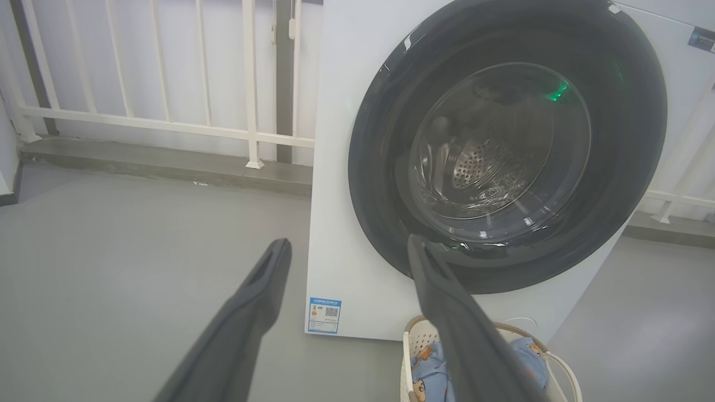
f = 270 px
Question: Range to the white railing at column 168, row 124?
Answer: About 126.4 cm.

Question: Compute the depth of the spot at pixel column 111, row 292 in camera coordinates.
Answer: I'd say 69.7 cm.

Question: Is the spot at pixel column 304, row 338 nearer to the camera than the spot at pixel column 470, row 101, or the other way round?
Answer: I'd say the spot at pixel column 470, row 101.

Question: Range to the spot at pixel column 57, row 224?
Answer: It's roughly 90.3 cm from the lens.

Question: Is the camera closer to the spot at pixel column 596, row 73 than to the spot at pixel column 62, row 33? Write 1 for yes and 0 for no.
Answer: 1

